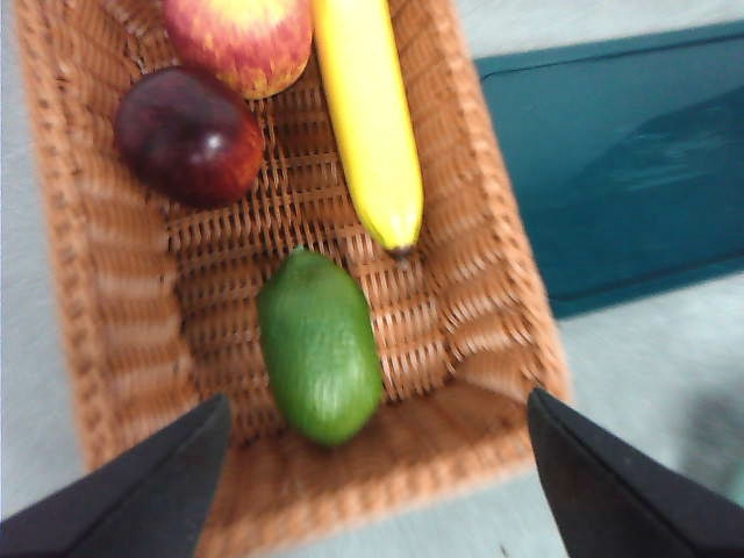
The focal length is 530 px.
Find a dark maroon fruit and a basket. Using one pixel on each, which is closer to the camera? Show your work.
Dark maroon fruit: pixel (190, 138), depth ≈ 22.0 cm
Basket: pixel (158, 278), depth ≈ 25.3 cm
Depths: 22.0 < 25.3
Closer to the camera: dark maroon fruit
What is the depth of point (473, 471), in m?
0.215
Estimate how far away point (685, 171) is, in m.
0.332
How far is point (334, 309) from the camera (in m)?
0.220
